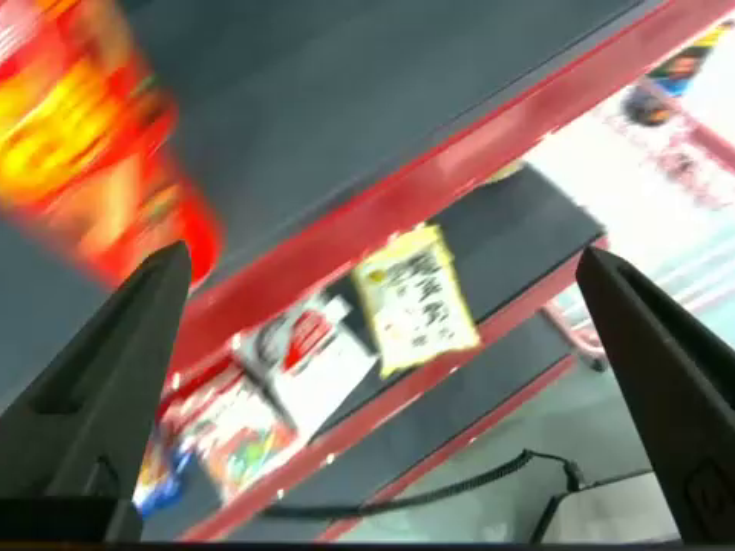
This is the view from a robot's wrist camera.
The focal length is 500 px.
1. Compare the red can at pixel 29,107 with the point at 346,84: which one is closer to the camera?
The red can at pixel 29,107
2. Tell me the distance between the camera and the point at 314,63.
Approx. 35.6 centimetres
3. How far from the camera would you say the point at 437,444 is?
Approx. 100.4 centimetres
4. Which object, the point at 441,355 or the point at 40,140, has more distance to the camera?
The point at 441,355
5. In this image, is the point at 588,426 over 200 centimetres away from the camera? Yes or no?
No
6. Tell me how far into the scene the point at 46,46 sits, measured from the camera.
Approx. 15.4 centimetres
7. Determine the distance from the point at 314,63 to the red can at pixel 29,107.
Approx. 22.7 centimetres
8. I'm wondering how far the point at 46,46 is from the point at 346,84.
Approx. 21.3 centimetres
